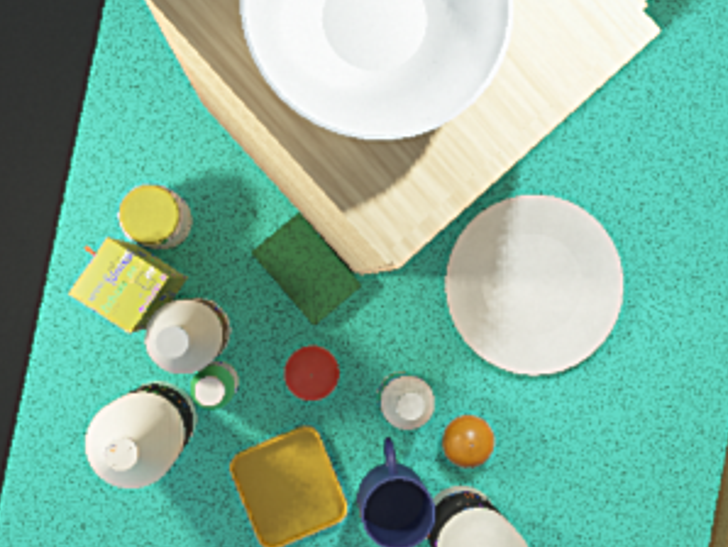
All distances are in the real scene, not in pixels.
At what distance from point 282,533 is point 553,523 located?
323mm

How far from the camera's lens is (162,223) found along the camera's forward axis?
138.6 cm

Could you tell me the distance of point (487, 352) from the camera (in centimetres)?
152.0

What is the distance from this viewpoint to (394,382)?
1444mm

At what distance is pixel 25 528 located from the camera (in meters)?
1.511

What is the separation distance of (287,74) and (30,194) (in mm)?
1567

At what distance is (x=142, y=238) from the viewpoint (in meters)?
1.385

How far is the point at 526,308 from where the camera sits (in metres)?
1.537

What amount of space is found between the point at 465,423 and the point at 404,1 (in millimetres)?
671

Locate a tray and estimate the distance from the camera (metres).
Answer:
(289, 487), 1.523 metres

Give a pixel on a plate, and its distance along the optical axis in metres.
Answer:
(533, 284), 1.538 metres

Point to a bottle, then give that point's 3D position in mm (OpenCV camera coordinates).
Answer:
[406,401], at (47, 140, 1408)

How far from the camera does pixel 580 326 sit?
5.036 ft

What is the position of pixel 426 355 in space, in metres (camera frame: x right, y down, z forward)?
(0.074, 0.097, 1.535)

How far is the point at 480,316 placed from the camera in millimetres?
1529

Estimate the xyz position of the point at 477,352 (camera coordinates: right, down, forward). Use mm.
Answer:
(134, 94, 1518)
